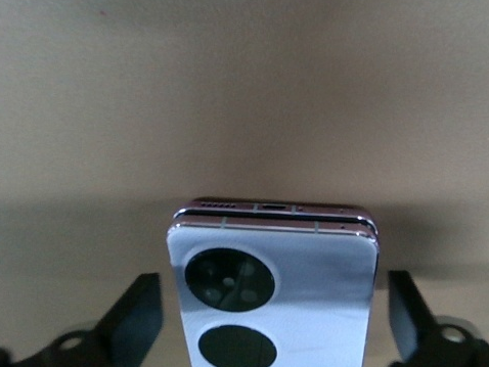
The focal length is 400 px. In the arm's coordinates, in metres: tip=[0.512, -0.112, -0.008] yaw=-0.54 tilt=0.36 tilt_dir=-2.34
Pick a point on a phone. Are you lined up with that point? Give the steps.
Phone: at (270, 299)
Where the gripper would land: (275, 279)
Error right in the image: about 0.000 m
Error up in the image: about 0.006 m (measured in the arm's xy plane; from this camera angle, the point appears below the landing spot)
Image right, in the arm's axes = (cos(yaw), sin(yaw)) = (cos(-0.54), sin(-0.54)) = (0.858, -0.514)
Image up, in the arm's axes = (-sin(yaw), cos(yaw)) = (0.514, 0.858)
Move = error right * image right + error up * image up = 0.000 * (0.858, -0.514) + 0.006 * (0.514, 0.858) = (0.003, 0.005) m
Goal = tip + move = (0.512, -0.112) + (0.003, 0.005) = (0.515, -0.107) m
Length of the move = sqrt(0.003^2 + 0.005^2) = 0.006 m
Lined up (within 0.02 m)? 0.006 < 0.02, so yes
